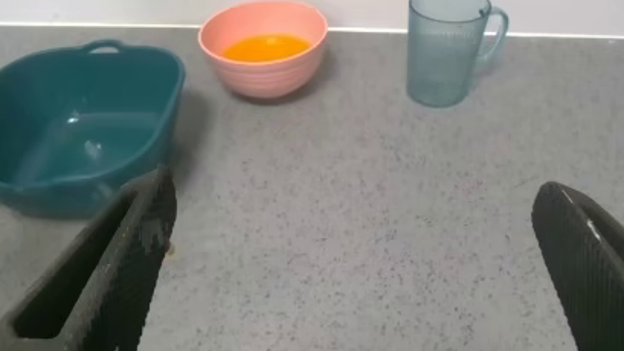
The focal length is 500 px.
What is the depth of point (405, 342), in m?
0.38
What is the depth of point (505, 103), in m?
0.57
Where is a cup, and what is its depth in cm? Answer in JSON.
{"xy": [453, 49], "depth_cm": 51.2}
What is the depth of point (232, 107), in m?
0.59
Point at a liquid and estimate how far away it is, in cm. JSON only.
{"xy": [266, 48], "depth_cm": 62.0}
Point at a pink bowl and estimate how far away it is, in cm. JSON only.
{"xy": [263, 80], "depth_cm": 53.7}
